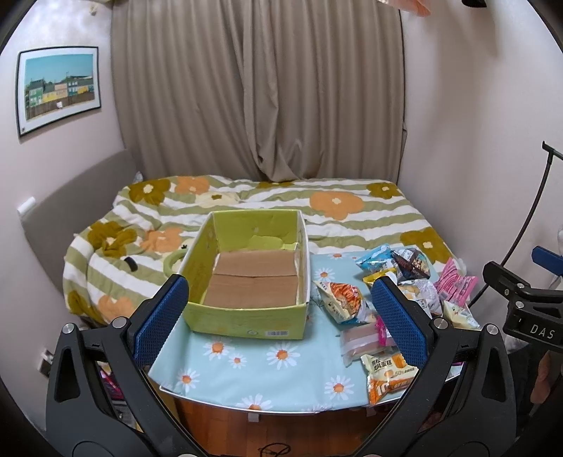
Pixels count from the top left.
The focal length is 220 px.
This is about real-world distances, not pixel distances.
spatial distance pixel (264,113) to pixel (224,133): 0.33 metres.
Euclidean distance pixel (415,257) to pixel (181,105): 1.54 metres.
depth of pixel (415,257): 0.44 metres.
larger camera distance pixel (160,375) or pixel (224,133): Pixel (224,133).
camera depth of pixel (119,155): 1.21 metres.
